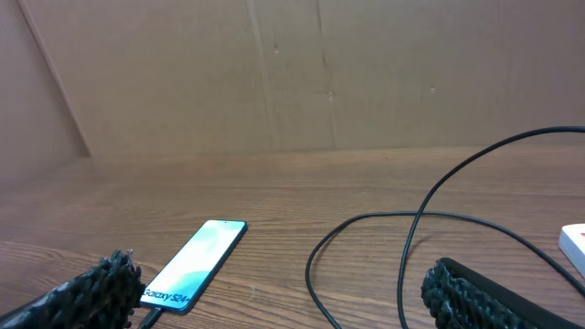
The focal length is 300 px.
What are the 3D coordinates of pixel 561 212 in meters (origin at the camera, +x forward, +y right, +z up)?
(0.358, 0.331, -0.060)

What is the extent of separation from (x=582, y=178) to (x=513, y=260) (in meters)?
0.213

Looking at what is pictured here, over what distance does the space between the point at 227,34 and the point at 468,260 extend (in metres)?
0.595

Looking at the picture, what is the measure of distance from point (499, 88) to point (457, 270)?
540 mm

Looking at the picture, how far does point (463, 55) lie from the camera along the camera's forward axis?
49.9 centimetres

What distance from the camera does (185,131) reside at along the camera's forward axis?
0.783 meters

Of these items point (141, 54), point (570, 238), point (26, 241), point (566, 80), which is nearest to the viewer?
point (570, 238)

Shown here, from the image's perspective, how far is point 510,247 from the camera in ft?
1.065

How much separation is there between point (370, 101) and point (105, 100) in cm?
73.5

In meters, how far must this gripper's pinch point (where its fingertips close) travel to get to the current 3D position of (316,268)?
0.272

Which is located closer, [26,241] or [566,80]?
[566,80]

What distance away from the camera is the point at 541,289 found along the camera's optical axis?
10.80 inches

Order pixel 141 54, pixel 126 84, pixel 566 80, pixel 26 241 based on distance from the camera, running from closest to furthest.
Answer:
pixel 566 80 → pixel 26 241 → pixel 141 54 → pixel 126 84

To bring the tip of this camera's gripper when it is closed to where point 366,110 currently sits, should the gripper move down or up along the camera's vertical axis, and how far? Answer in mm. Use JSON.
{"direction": "up", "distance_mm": 142}

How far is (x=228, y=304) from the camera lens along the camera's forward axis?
325 millimetres

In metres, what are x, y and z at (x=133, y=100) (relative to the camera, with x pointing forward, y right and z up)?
(0.803, -0.425, 0.173)

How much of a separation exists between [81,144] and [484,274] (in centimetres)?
111.7

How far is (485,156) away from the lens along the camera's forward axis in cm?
50.8

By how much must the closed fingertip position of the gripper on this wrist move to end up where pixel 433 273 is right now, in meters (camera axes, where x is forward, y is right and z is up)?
(0.002, 0.047, -0.001)

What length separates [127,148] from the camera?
89.0 centimetres

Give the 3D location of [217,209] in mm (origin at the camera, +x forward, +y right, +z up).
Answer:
(514, -126, -80)

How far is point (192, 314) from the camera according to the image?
32.1cm

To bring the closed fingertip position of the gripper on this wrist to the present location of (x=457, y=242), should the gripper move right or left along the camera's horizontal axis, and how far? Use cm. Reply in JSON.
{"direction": "right", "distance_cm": 19.6}

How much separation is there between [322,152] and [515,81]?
0.363 metres

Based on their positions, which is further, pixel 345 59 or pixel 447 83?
pixel 345 59

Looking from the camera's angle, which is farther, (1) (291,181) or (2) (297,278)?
(1) (291,181)

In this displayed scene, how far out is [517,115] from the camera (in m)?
0.503
